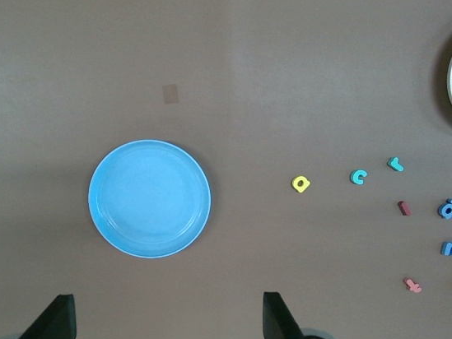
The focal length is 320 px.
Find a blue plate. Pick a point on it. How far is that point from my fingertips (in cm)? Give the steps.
Where the fingertips would meet: pixel (171, 301), depth ≈ 16.4 cm
Blue plate: pixel (149, 198), depth ≈ 53.5 cm
Ahead = object depth − fingertip depth = 53.5 − 16.4 = 37.1 cm
Right of the fingertips ≈ -5.9 cm
Down from the fingertips ≈ -3.2 cm
Total distance = √(ahead² + right² + down²) = √(37.1² + (-5.9)² + (-3.2)²) = 37.7 cm
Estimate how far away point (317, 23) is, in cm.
49.8
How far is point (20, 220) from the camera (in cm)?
54.2
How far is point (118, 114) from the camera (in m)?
0.516
